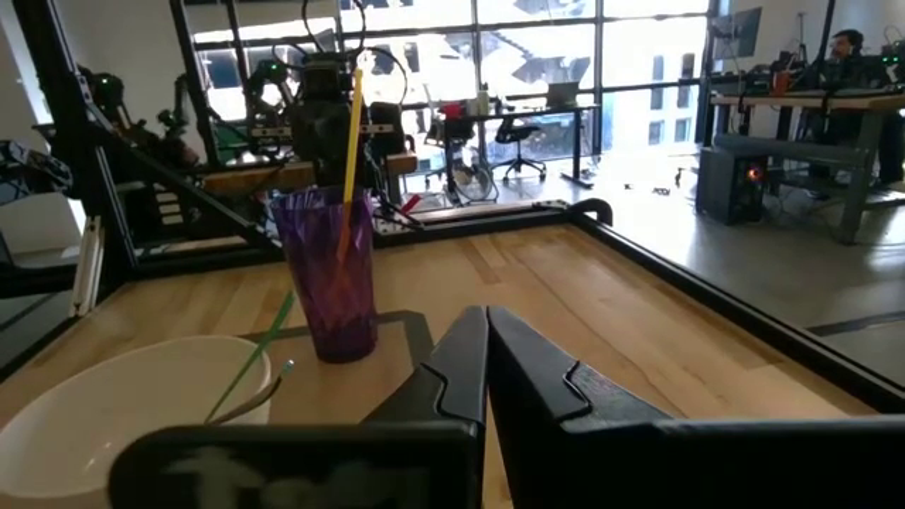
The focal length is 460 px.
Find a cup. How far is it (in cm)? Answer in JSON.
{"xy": [331, 277], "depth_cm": 40.5}
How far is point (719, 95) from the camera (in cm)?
349.4
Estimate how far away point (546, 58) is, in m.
4.630
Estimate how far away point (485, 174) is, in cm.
421.1
